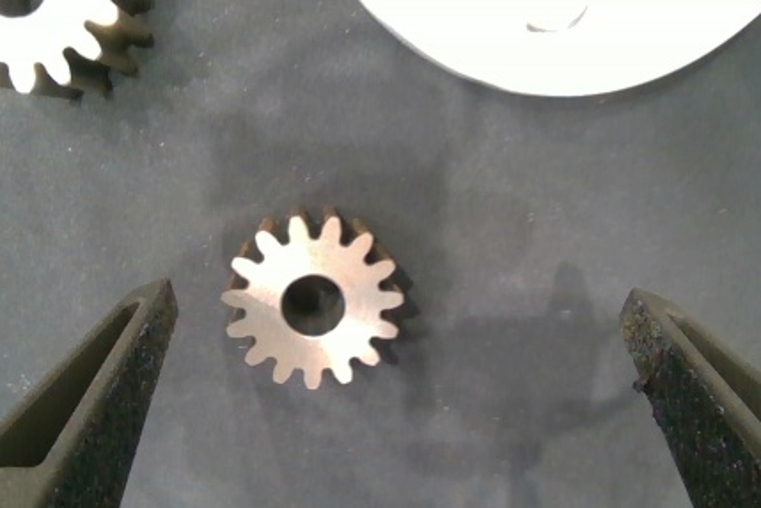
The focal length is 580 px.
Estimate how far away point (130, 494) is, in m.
0.173
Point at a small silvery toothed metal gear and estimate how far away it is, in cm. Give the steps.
Location: (313, 293)
Endpoints: (245, 245), (376, 350)
Size in pixels = sqrt((376 - 245)^2 + (350 - 245)^2) = 168 px
Physical size ≈ 4.5 cm
Depth = focal length * physical size / size in pixels = 580 * 4.5 / 168 = 15.5 cm
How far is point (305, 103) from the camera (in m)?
0.143
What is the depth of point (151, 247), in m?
0.151
